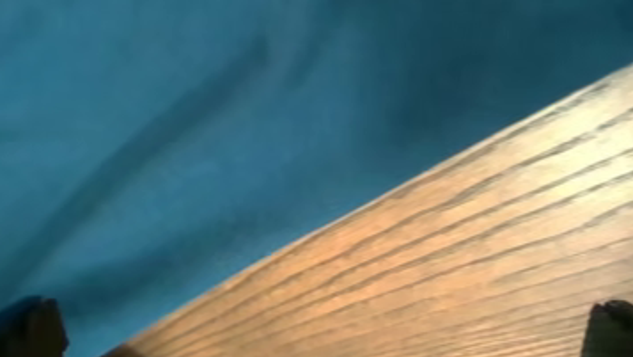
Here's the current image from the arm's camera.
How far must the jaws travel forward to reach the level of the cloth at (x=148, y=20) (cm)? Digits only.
13.1

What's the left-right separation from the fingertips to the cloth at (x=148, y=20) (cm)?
left: 6.4

